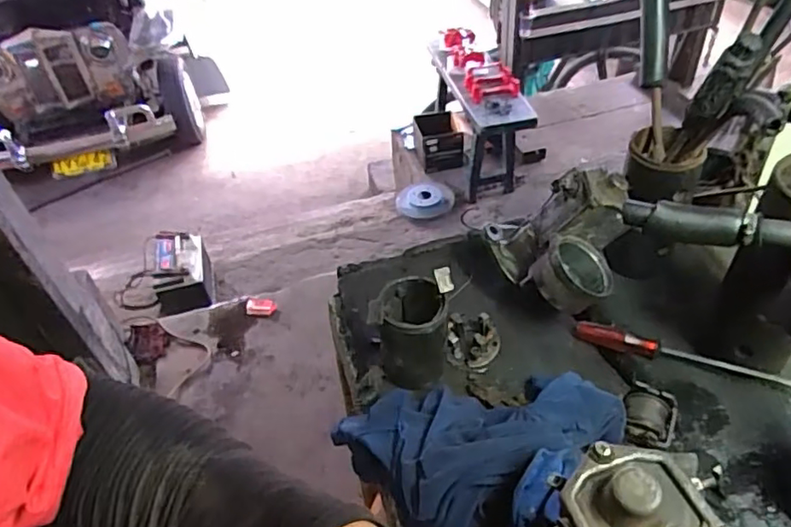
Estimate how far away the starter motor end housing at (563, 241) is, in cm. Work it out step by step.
Opposite edges: (498, 268), (626, 184)
Actual span ≈ 17.2 cm
Span in pixels = √((626 − 498)² + (268 − 184)²) = 153 px
Focal length ≈ 590 px
Depth = focal length × actual span / span in pixels = 590 × 17.2 / 153 = 66.3 cm
